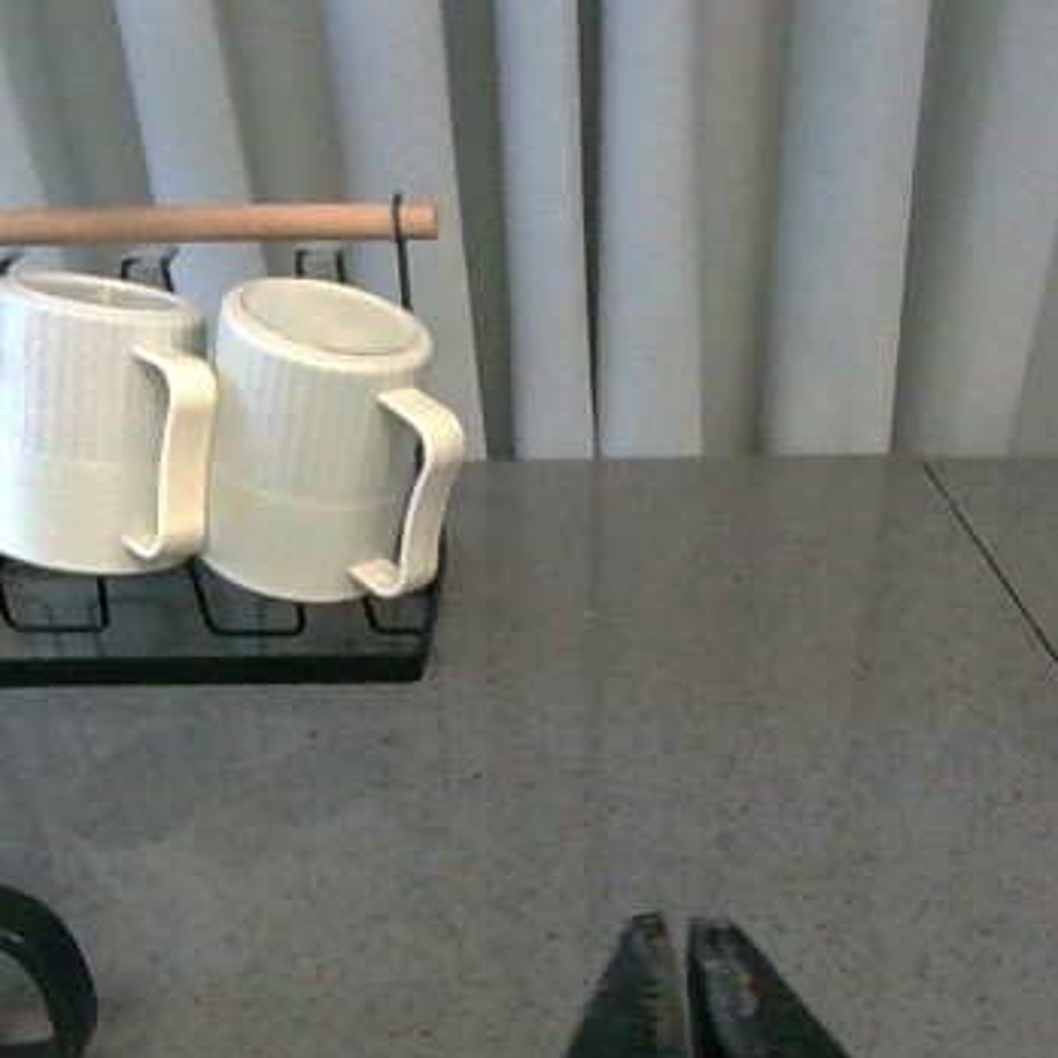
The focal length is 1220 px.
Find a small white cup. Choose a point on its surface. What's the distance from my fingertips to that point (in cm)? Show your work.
Where the fingertips would meet: pixel (631, 943), depth: about 10.0 cm
Small white cup: pixel (98, 375), depth: about 42.5 cm
Ahead = object depth - fingertip depth = 42.5 - 10.0 = 32.5 cm
Right of the fingertips: about -16.2 cm
Down from the fingertips: about -12.7 cm
Total distance = sqrt(ahead^2 + right^2 + down^2) = sqrt(32.5^2 + (-16.2)^2 + (-12.7)^2) = 38.5 cm
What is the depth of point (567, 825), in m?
0.419
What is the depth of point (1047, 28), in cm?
59.5
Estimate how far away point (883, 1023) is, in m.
0.339
